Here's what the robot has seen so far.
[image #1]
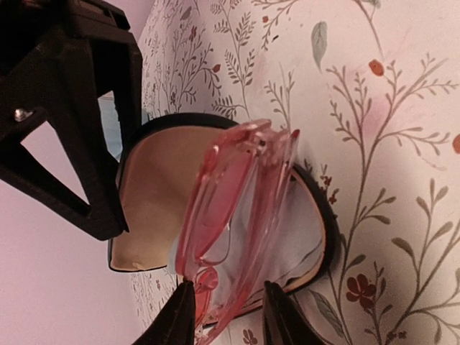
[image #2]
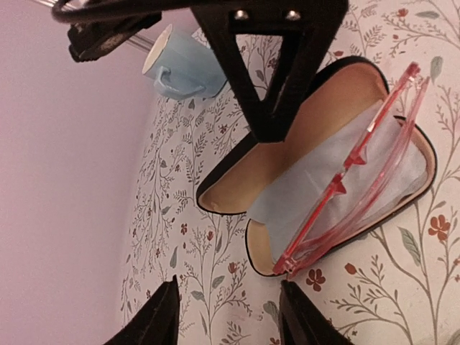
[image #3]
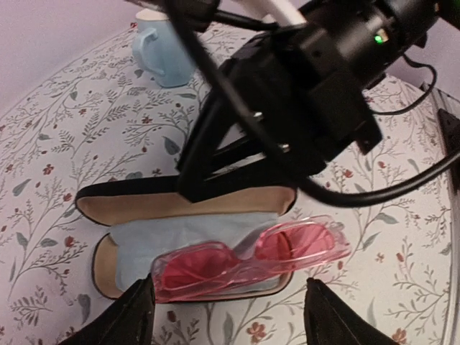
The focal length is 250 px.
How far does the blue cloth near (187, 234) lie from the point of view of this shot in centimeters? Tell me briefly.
I'd estimate 18.7 centimeters.
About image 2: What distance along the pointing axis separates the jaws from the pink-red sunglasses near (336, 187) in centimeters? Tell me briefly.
I'd say 5.9 centimeters.
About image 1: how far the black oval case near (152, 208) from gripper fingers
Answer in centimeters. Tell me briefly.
Something like 6.2 centimeters.
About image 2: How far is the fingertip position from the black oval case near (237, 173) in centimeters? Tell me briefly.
The black oval case near (237, 173) is 8.9 centimeters away.
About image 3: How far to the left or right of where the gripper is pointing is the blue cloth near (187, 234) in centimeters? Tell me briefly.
I'd say 3.3 centimeters to the left.
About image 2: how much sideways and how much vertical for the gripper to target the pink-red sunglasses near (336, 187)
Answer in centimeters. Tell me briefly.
I'd say 6.6 centimeters to the right and 1.7 centimeters up.
